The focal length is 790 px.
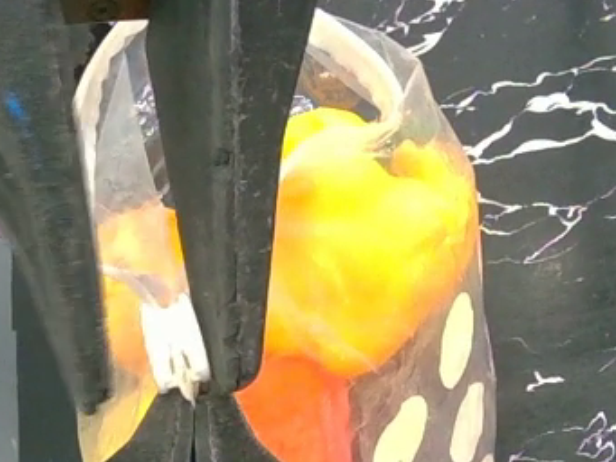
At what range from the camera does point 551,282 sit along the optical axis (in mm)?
393

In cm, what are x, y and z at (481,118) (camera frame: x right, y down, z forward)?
(9.4, -6.2, 45.6)

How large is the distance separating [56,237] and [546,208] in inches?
13.54

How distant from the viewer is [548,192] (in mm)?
419

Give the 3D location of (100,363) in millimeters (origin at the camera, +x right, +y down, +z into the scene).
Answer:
(-32, 20, 115)

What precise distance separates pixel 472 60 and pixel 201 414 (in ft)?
1.306

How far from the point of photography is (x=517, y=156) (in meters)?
0.435

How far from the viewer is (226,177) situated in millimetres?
113

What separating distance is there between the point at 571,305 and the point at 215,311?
0.982ft

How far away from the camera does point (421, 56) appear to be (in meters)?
0.492

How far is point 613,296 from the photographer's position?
0.380 meters

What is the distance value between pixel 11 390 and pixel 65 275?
382mm

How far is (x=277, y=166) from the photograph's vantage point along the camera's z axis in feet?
0.380

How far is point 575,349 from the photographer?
372 mm

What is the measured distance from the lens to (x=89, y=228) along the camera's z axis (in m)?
0.109

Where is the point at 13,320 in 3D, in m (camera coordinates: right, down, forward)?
(-0.188, 0.057, 0.479)

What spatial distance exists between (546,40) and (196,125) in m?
0.395

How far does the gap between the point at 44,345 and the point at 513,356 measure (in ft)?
0.886
